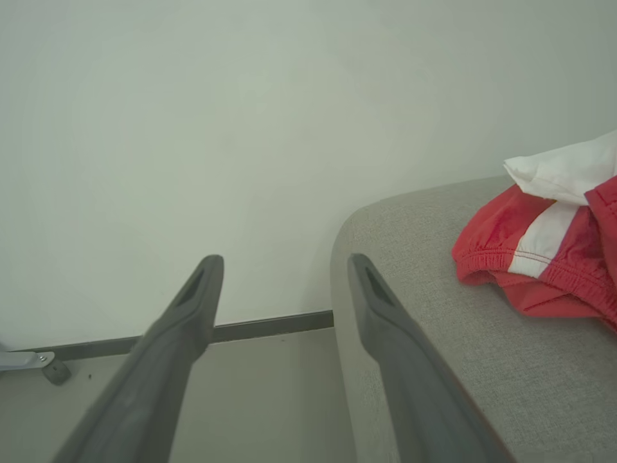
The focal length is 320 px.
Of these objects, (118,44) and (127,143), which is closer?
(118,44)

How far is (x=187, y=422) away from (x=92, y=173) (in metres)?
0.48

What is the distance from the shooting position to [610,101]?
482 millimetres

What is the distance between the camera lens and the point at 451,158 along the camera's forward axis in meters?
0.53

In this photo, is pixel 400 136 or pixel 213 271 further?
pixel 400 136

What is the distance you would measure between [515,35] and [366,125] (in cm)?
22.9

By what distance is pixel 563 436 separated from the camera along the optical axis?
16.6cm

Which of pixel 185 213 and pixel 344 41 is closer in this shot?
pixel 344 41

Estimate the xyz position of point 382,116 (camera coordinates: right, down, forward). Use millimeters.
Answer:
(112, -174, 495)

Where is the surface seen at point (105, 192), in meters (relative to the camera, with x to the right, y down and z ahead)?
(-0.356, -0.069, 0.542)

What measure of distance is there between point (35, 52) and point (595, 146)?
0.65 m

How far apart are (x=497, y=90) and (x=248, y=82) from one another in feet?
1.20

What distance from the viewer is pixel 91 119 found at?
1.585ft

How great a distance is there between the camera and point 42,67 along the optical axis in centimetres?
44.5

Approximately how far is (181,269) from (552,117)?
0.69 metres

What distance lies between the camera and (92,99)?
0.47 metres

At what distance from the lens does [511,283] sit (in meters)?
0.22

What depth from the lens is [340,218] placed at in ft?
1.90

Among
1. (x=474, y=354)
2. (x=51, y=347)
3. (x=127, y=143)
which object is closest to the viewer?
(x=474, y=354)

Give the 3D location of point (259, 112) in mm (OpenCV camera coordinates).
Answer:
(-74, -179, 488)

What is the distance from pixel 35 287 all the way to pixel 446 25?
0.89 meters

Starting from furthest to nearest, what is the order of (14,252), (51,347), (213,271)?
(51,347) → (14,252) → (213,271)

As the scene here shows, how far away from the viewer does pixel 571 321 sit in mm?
219
